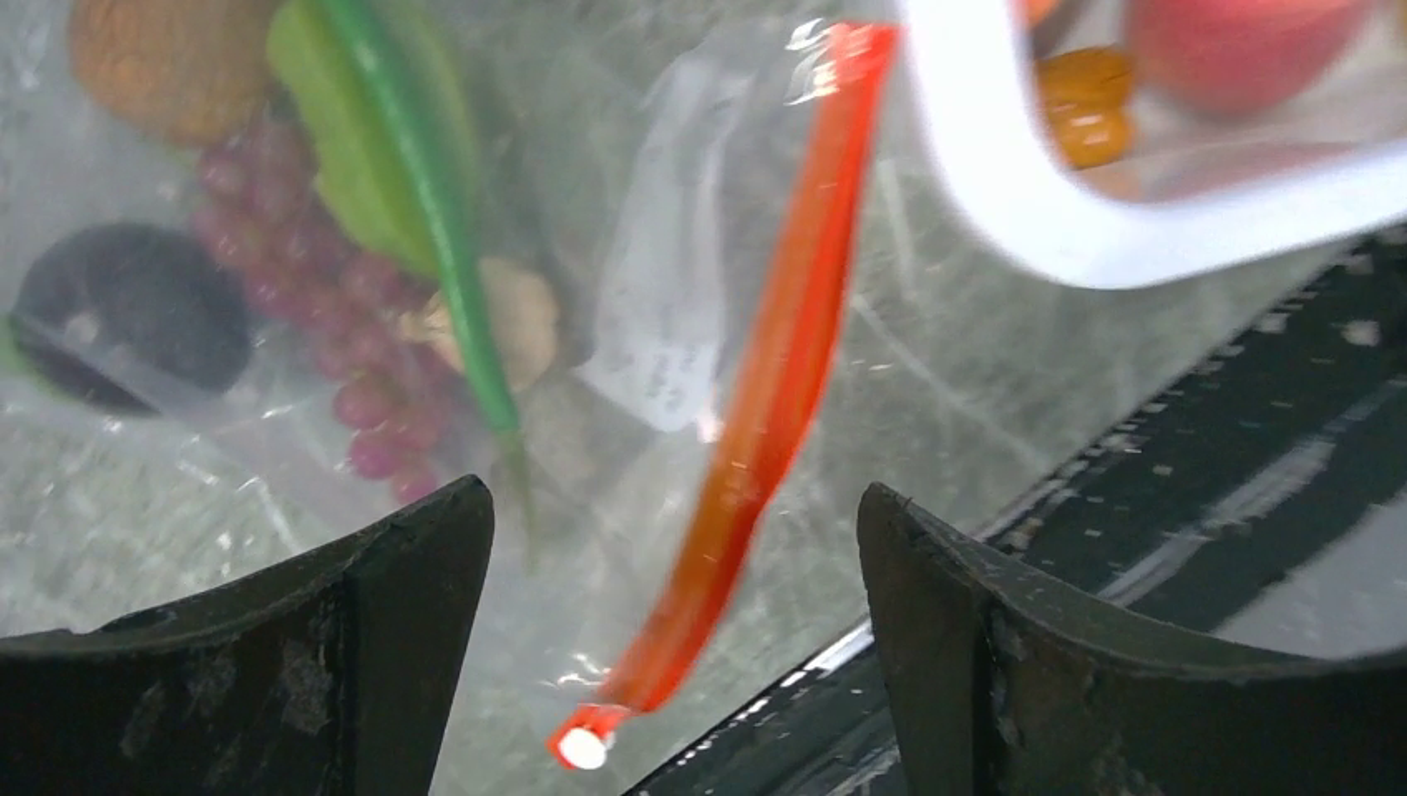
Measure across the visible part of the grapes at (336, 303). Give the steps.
Physical size: about 13.8 cm
Edges: (230, 144), (434, 449)
Apparent size = sqrt((434 - 230)^2 + (449 - 144)^2) = 367 px
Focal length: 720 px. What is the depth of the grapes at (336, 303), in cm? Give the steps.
Distance from the camera = focal length * physical size / apparent size = 720 * 13.8 / 367 = 27.1 cm
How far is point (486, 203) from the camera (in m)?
0.28
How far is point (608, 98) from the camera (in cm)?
27.1
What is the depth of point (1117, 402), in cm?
31.0
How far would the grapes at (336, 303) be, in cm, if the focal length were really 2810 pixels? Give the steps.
Distance from the camera = focal length * physical size / apparent size = 2810 * 13.8 / 367 = 105.7 cm
